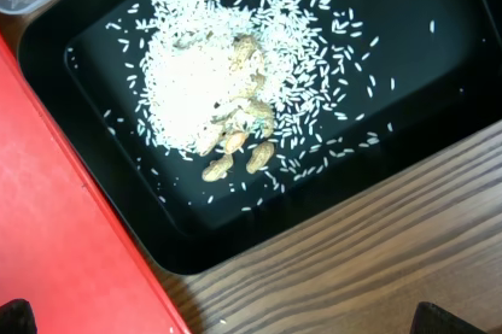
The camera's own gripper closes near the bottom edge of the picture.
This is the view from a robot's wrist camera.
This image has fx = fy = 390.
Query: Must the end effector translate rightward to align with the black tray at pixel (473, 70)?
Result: Yes
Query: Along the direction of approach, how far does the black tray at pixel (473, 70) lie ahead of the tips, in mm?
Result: 183 millimetres
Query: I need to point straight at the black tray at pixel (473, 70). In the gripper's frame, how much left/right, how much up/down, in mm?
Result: Right 159 millimetres; up 30 millimetres
